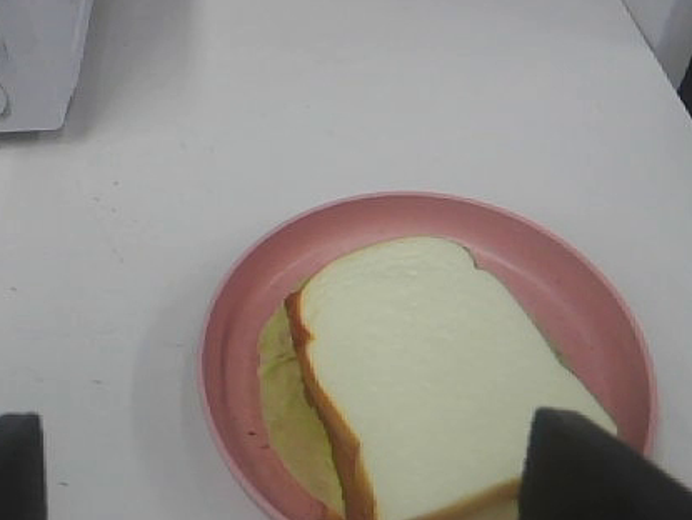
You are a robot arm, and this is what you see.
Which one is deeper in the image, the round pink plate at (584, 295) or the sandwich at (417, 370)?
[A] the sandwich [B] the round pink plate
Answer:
[B] the round pink plate
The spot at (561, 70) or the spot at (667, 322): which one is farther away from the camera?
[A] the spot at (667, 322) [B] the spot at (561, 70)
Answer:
[B] the spot at (561, 70)
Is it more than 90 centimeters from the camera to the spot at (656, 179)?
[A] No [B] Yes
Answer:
[A] No
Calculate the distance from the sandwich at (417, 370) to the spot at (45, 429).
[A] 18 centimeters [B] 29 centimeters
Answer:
[A] 18 centimeters
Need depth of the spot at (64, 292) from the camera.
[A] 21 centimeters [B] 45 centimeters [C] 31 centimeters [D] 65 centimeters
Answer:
[B] 45 centimeters
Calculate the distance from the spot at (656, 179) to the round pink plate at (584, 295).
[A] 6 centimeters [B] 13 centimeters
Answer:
[B] 13 centimeters
